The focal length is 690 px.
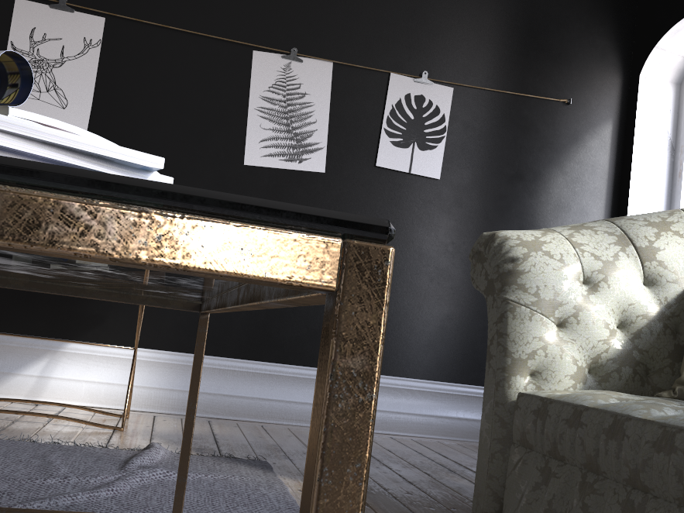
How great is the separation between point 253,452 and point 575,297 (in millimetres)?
1425

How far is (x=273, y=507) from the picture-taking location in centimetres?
194

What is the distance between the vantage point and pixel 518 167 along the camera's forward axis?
14.0 ft

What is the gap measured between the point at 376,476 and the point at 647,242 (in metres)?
1.30

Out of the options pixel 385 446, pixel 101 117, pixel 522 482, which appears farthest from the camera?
pixel 101 117

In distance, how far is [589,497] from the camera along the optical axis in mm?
1594

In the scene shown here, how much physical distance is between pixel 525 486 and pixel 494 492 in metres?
0.18

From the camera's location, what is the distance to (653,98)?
175 inches

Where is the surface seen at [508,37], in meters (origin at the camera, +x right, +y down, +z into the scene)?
(1.03, -1.36, 4.32)

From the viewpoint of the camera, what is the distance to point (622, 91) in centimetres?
450

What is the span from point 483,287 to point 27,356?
2424 mm

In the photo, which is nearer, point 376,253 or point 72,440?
point 376,253

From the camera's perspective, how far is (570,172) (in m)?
4.35

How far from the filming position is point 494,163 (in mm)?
4233

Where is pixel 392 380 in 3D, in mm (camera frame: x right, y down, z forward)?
(291, 715, 3952)

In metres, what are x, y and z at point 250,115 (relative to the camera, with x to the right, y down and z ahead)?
(-0.51, -0.79, 3.89)

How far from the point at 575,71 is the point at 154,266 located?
458 cm

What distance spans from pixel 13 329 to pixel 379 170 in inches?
85.3

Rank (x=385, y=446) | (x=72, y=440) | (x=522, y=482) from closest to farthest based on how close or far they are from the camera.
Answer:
(x=522, y=482) < (x=72, y=440) < (x=385, y=446)

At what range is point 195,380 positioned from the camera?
1.65 metres

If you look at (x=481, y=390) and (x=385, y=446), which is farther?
(x=481, y=390)

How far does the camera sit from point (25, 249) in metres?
0.27

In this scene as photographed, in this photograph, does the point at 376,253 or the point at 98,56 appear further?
the point at 98,56
